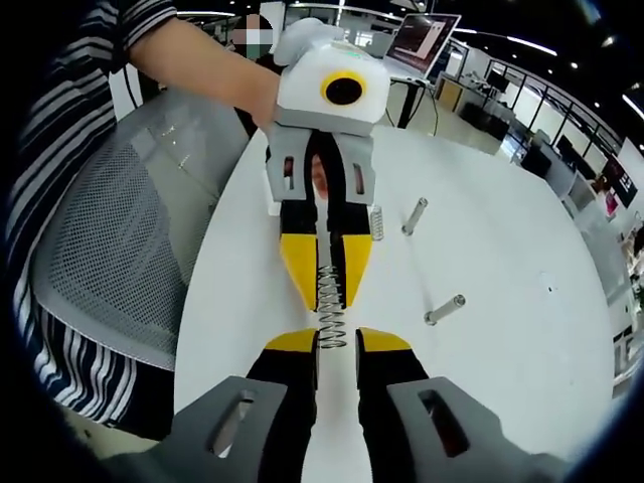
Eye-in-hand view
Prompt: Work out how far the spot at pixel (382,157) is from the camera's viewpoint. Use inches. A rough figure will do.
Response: Looks like 15 inches.

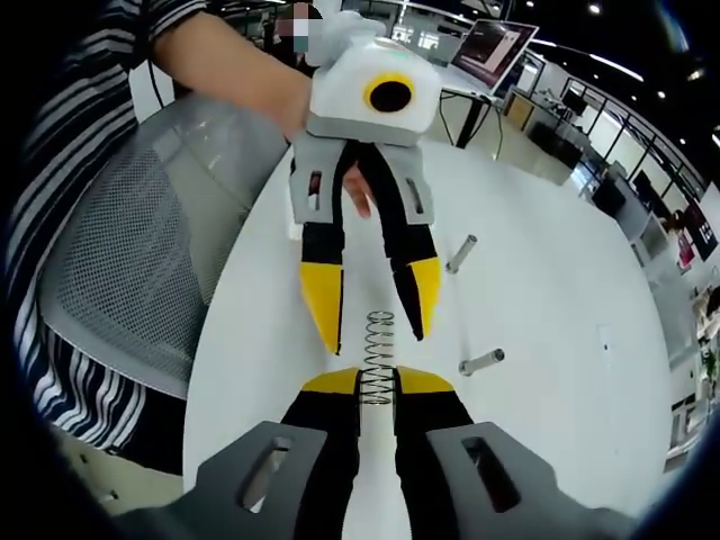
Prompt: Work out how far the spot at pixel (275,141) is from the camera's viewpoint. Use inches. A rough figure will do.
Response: Looks like 15 inches.

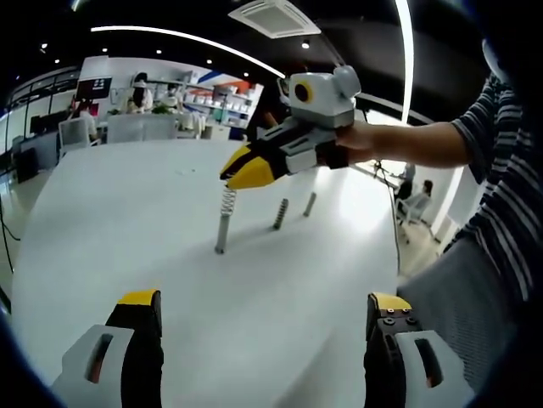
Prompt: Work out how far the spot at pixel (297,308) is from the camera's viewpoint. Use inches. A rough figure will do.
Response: Looks like 7 inches.

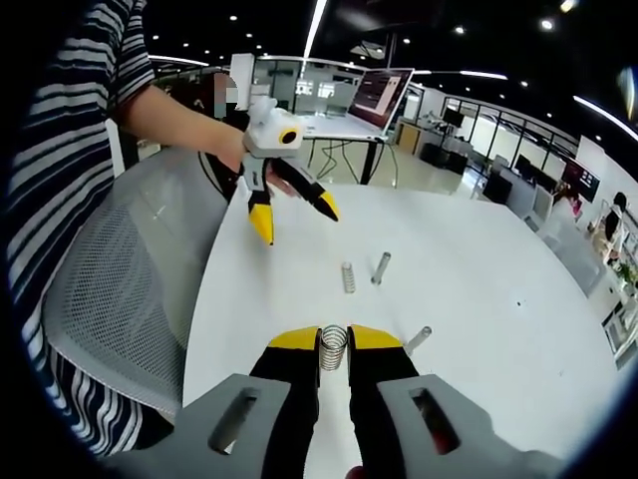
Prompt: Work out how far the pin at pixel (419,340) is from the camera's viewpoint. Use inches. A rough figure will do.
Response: Looks like 8 inches.

